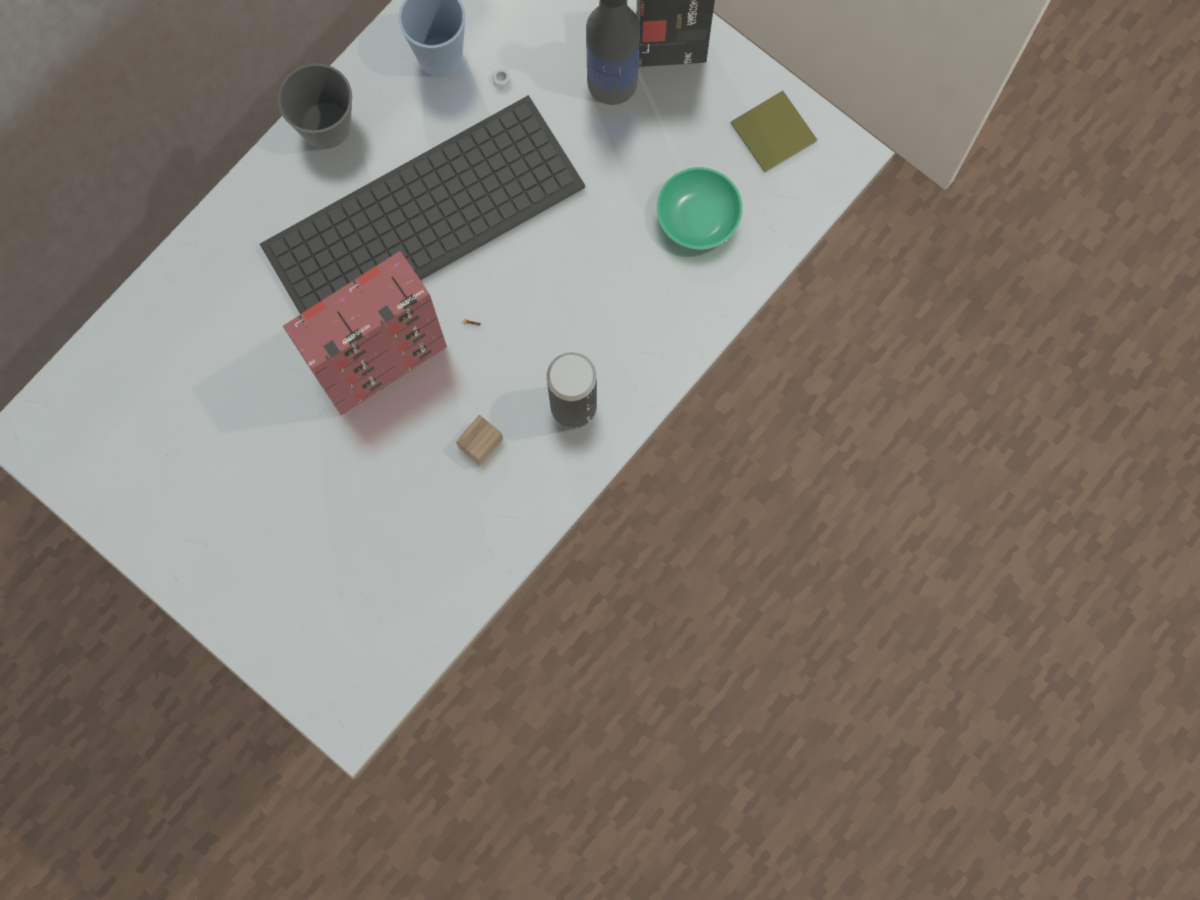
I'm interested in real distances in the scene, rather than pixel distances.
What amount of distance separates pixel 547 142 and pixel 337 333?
0.397 meters

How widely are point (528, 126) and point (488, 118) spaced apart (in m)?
0.048

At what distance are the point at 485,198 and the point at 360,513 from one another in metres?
0.389

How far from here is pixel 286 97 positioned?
1944 mm

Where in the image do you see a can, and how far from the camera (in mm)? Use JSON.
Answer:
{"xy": [572, 389], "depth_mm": 1793}

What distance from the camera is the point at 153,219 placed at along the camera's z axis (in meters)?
2.341

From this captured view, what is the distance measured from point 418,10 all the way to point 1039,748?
1.416 meters

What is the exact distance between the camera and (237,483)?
1.909 metres

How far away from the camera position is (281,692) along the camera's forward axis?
185.9cm

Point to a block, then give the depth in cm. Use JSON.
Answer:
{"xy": [479, 440], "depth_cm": 188.4}

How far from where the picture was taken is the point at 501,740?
100.67 inches

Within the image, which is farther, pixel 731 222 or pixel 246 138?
pixel 246 138

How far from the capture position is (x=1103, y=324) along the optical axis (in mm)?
2694

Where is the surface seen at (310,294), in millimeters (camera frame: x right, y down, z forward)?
(-329, -177, 1942)

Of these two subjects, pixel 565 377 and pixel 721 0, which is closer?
pixel 565 377

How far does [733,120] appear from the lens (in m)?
1.994

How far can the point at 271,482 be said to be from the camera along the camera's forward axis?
191.0 cm

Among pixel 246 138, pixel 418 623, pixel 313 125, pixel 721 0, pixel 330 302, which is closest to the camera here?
pixel 330 302

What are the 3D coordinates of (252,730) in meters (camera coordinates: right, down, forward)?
(-0.522, 0.421, 2.561)
